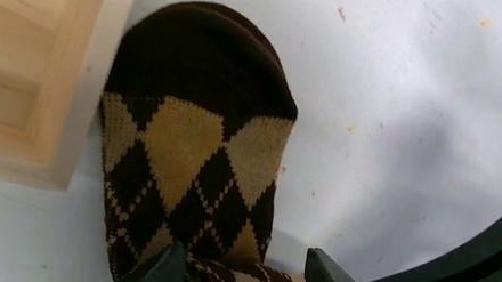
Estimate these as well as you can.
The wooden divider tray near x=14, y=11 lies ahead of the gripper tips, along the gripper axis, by 50 mm.
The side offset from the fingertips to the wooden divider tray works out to 71 mm to the left.
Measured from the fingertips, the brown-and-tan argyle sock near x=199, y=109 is 61 mm away.
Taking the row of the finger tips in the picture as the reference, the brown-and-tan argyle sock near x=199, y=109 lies above it.
